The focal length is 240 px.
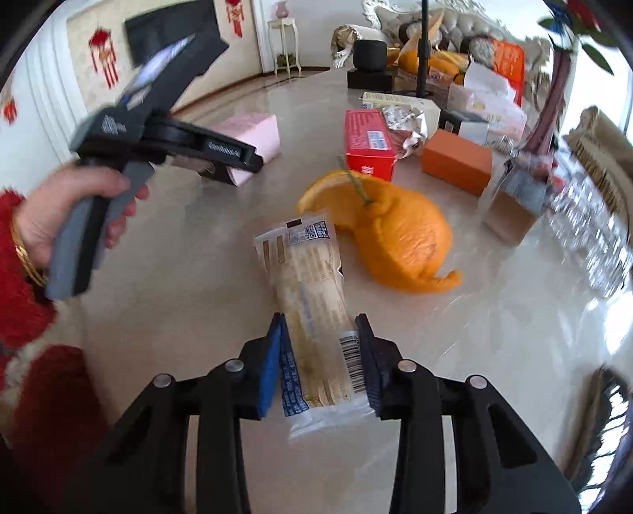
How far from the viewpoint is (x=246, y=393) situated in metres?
0.07

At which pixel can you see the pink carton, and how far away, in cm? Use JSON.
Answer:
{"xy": [253, 131], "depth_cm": 20.1}

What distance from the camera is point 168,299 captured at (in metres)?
0.15

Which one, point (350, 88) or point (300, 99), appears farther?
point (350, 88)

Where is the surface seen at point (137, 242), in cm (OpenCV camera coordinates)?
(-17.8, -1.7, 18.6)

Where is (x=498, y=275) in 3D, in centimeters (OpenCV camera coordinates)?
(13.0, 1.2, 14.3)

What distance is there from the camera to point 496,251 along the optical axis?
0.511 ft

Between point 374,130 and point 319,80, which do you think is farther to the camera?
point 319,80

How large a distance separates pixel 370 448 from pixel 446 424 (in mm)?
42

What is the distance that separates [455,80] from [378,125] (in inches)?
15.05

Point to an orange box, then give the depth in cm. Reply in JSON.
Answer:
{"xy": [454, 162], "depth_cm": 18.9}

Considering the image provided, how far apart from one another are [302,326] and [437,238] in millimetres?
88

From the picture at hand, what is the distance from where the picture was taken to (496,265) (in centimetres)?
14.8

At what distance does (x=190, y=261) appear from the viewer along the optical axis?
0.17 metres

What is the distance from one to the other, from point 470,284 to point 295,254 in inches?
4.60

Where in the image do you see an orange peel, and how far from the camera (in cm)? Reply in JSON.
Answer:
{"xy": [400, 237], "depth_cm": 12.1}

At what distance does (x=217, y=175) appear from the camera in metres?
0.22

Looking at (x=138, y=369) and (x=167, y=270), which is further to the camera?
(x=167, y=270)

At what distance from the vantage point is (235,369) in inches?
2.89

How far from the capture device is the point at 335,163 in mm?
233
